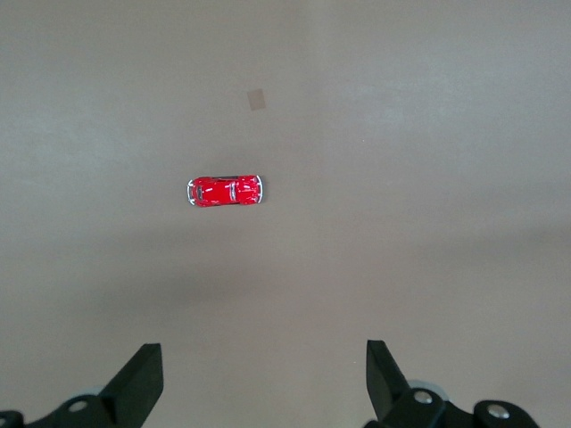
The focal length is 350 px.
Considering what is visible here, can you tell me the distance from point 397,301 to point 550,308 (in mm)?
265

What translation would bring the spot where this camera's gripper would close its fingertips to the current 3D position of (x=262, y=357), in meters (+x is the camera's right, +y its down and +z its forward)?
(-0.034, 0.182, 0.441)

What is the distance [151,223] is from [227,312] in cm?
19.7

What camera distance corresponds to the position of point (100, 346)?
602 mm

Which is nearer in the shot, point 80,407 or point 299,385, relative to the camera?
point 80,407

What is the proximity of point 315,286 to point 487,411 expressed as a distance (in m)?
0.491

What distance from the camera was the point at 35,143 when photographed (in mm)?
540

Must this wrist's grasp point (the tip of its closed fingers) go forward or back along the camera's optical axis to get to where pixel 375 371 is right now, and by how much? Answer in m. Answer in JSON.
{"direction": "back", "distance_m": 0.032}

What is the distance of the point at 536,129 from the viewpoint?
0.534m

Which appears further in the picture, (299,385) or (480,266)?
(299,385)

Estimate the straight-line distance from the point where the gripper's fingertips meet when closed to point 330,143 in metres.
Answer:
0.423

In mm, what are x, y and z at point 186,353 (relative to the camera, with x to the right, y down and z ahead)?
(-178, 238, 605)

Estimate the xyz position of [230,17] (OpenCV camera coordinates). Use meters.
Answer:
(-0.085, -0.296, 0.507)

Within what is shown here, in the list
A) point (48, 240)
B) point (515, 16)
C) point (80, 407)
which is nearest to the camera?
point (80, 407)

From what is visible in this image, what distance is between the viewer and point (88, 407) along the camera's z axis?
10.2cm

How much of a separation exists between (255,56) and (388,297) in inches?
17.37

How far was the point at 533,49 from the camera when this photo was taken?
1.686ft

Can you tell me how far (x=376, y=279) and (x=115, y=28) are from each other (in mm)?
562

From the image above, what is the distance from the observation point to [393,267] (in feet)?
1.888

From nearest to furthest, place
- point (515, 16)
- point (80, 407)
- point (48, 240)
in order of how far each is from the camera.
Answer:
point (80, 407), point (515, 16), point (48, 240)

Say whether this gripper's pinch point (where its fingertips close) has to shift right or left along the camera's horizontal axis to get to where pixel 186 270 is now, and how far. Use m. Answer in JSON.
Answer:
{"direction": "left", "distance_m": 0.159}

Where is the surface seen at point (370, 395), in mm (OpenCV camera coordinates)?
(34, 73, 141)

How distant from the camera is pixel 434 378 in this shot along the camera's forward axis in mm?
613

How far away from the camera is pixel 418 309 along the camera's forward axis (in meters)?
0.589

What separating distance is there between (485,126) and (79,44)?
2.070 ft

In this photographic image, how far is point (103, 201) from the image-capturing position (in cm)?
55.7
